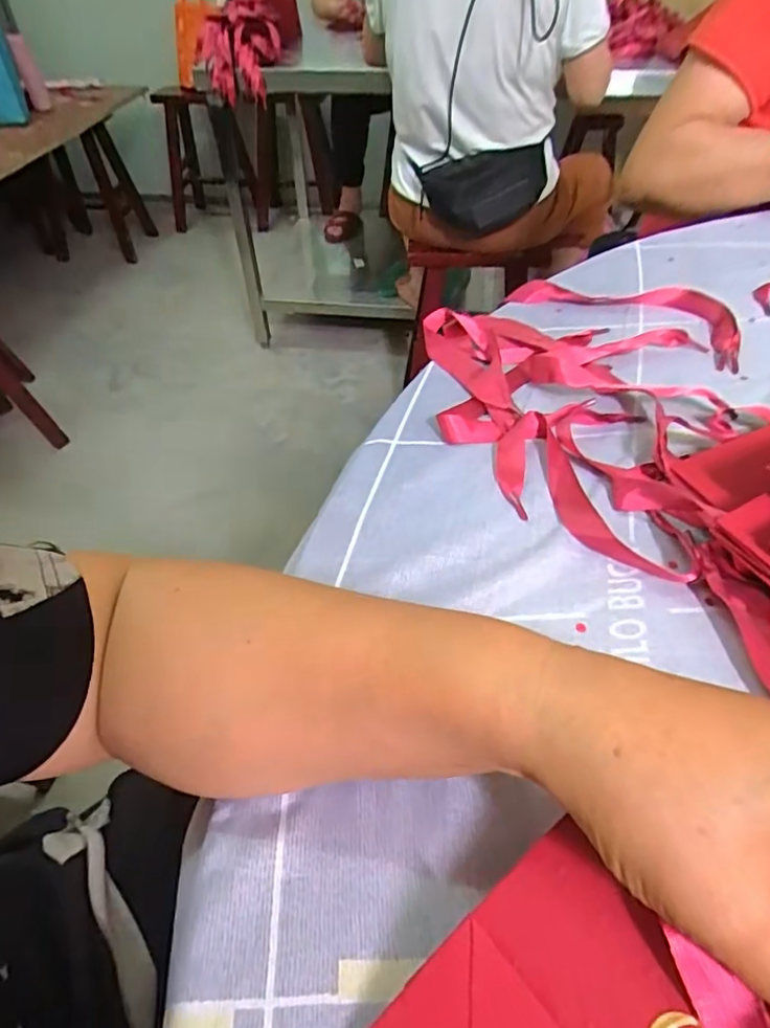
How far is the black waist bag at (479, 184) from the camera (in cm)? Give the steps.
Edges: (423, 194), (547, 173)
Actual size ~ 26.3 cm
Size in the image = sqrt((547 - 423)**2 + (194 - 173)**2) = 126 px
Focal length ~ 590 px
Depth = focal length * actual size / size in the image = 590 * 26.3 / 126 = 123.2 cm
